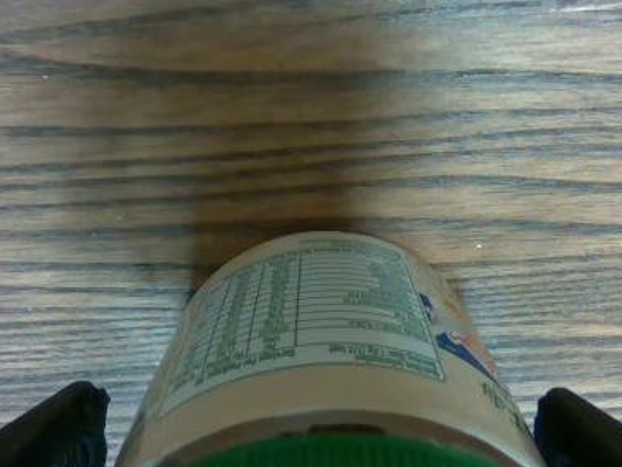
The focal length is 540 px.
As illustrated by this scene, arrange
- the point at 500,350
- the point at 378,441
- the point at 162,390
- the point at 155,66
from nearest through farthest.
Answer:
1. the point at 378,441
2. the point at 162,390
3. the point at 155,66
4. the point at 500,350

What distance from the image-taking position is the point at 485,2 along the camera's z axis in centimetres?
9.8

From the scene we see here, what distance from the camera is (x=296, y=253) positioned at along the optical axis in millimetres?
107

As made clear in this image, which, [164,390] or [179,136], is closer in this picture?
[164,390]

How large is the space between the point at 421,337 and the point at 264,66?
2.30 inches

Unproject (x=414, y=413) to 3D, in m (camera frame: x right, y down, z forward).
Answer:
(0.013, 0.022, 0.066)

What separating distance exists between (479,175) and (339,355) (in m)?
0.057

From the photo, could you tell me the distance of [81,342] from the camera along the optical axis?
126 mm

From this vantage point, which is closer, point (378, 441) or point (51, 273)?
point (378, 441)

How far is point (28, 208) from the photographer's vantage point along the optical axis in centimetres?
11.4

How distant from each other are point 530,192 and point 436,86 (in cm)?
3.1

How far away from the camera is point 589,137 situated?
0.108 meters

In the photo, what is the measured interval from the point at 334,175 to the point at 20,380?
0.089m

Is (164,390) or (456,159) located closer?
(164,390)

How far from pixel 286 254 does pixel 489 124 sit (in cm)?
4.9

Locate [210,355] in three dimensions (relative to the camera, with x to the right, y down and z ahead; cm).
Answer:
(-1.5, 1.8, 8.1)

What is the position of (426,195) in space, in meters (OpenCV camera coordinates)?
(0.025, -0.008, 0.112)

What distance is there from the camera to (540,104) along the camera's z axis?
0.345ft

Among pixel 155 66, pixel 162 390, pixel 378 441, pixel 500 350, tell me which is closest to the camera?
pixel 378 441

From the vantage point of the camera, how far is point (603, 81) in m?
0.103

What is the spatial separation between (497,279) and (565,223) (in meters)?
0.019

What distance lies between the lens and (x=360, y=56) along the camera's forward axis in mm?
102

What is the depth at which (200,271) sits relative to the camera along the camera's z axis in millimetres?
119
